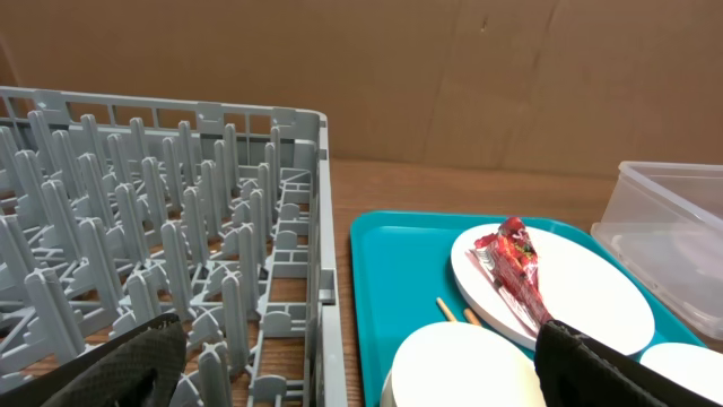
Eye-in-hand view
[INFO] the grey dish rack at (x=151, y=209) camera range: 35.7 centimeters.
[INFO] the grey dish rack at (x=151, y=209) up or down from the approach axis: Down.
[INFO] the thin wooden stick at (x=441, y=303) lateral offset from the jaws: Right 7.3 centimeters.
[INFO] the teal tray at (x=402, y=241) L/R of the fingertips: Right.
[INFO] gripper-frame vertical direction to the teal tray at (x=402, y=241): Down.
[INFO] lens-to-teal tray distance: 42.6 centimeters.
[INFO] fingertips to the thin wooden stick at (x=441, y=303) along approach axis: 19.4 centimeters.
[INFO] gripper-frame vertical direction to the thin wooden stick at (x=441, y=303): Down.
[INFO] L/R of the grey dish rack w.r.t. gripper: Left.
